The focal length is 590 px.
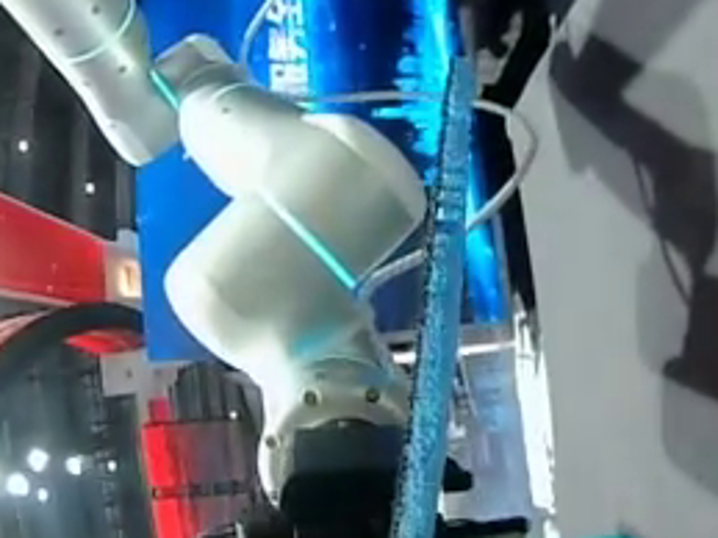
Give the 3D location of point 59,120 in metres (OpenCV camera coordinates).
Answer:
(-3.432, -1.790, 5.994)

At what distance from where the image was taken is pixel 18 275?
468.2cm

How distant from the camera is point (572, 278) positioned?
0.72 m

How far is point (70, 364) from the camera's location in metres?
5.70

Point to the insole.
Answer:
[431, 325]

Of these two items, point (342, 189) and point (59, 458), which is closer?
point (342, 189)

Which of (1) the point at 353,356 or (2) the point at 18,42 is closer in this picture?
(1) the point at 353,356

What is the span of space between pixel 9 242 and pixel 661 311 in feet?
17.60

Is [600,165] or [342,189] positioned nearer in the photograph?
[342,189]

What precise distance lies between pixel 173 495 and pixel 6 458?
2086 mm

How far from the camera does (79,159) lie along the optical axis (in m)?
6.36

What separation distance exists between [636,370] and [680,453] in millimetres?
112

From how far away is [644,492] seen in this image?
0.53 metres

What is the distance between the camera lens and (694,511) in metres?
0.42

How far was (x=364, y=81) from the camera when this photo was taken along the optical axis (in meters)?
2.38

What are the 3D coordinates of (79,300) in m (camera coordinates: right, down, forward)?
(-2.892, 0.249, 5.577)

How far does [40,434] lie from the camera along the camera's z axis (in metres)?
5.04

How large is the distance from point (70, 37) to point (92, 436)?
6421mm
